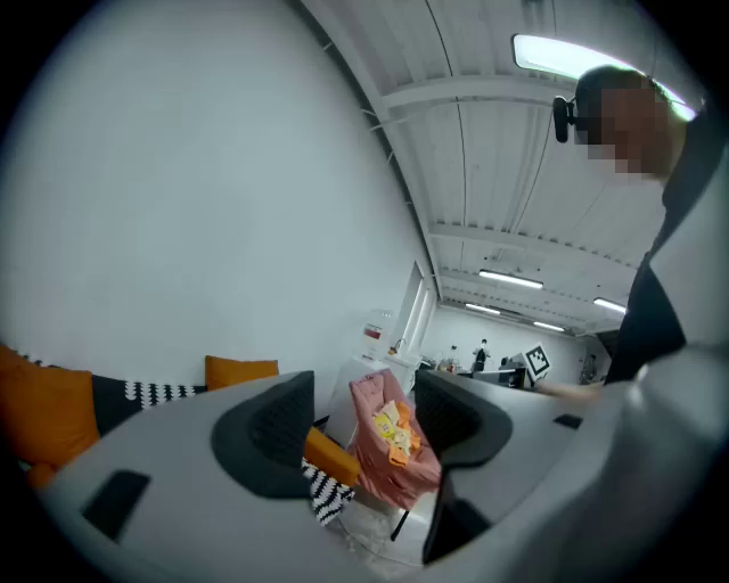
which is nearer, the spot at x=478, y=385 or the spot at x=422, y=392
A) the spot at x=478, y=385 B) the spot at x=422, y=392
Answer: A
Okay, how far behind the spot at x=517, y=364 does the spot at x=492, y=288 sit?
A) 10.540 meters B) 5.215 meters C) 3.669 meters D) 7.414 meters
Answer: C
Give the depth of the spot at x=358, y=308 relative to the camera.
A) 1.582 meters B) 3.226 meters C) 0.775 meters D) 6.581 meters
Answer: A
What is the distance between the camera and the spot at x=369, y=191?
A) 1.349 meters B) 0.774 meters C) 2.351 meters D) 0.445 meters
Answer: A
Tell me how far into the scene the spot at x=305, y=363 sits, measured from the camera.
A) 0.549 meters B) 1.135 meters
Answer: B
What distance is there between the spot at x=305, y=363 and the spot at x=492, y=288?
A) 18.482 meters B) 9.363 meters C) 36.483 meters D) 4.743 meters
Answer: D
